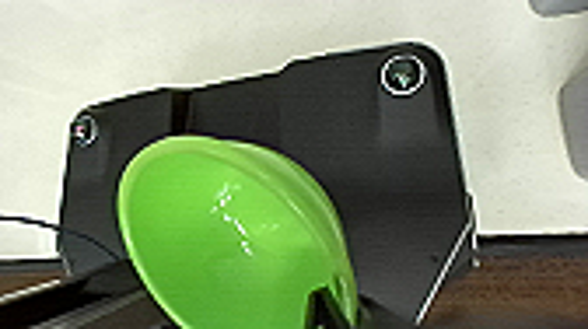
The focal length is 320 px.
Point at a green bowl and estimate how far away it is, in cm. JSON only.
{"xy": [229, 239], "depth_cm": 17.4}
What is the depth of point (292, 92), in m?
0.458
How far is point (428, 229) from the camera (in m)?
0.381
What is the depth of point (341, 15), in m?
0.750
